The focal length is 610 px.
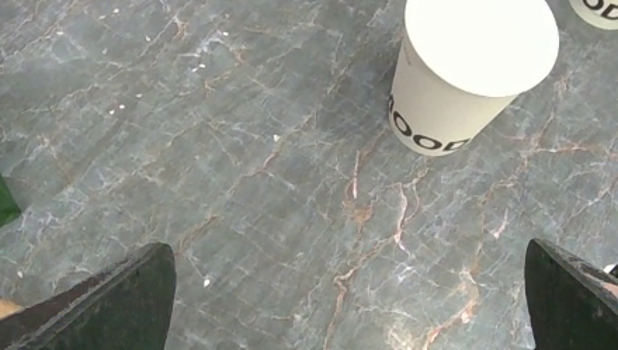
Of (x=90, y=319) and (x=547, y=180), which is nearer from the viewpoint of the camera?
(x=90, y=319)

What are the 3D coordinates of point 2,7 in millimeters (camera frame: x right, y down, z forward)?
(-211, -116, 435)

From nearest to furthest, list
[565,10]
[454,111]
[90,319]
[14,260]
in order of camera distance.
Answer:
[90,319] < [454,111] < [14,260] < [565,10]

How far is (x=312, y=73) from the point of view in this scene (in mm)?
437

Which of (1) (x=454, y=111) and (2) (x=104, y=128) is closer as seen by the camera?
(1) (x=454, y=111)

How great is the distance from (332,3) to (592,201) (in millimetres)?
241

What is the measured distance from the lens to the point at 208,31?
1.451ft

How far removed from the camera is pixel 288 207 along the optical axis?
0.396 m

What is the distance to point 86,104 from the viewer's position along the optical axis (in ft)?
1.352

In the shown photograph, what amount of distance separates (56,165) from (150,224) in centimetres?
7.2

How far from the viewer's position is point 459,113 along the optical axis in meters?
0.342

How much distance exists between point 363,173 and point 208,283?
0.405ft

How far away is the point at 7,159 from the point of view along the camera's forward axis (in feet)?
1.288

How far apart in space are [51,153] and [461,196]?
0.882 feet

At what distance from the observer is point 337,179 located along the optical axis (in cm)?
40.7

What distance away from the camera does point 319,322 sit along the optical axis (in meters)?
0.369

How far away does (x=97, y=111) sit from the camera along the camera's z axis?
1.346 feet

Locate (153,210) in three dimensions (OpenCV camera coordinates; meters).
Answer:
(-0.096, 0.022, 0.388)

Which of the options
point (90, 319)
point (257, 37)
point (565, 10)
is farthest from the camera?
point (565, 10)

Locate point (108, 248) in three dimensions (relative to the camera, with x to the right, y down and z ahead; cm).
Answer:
(-12.0, 4.4, 37.6)

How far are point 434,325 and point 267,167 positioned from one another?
148 mm

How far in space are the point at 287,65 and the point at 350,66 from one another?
0.150 ft

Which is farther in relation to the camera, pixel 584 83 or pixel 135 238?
pixel 584 83
